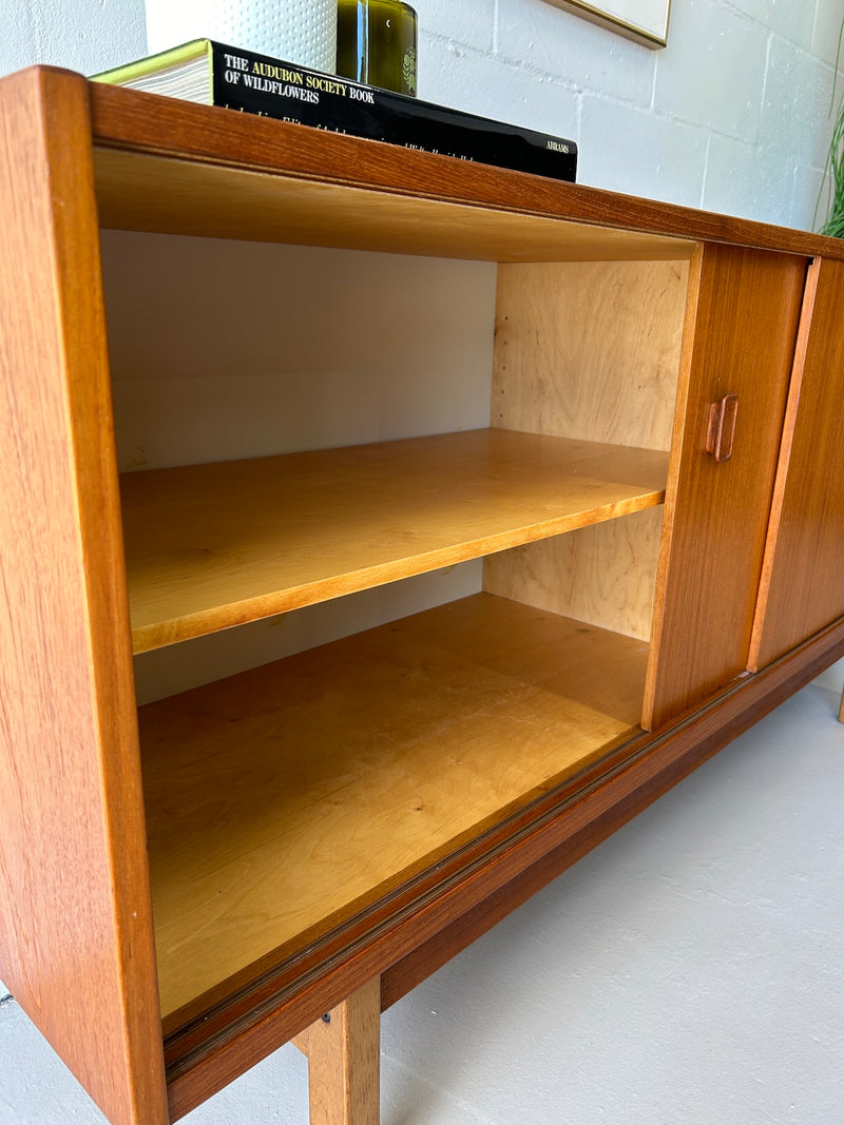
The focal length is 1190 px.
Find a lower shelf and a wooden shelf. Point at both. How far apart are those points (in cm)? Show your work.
Lower shelf: at (360, 774), depth ≈ 99.3 cm
Wooden shelf: at (357, 520), depth ≈ 90.7 cm
Difference in the image plane ≈ 20.9 cm
Depth difference = 99.3 - 90.7 = 8.6 cm
Distance = √(difference in the image plane² + depth difference²) = √(20.9² + 8.6²) = 22.6 cm
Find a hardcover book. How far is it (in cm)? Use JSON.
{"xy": [340, 107], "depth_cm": 73.7}
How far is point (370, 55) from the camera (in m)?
0.880
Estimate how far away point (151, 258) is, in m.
1.008
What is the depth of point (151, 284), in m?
1.014
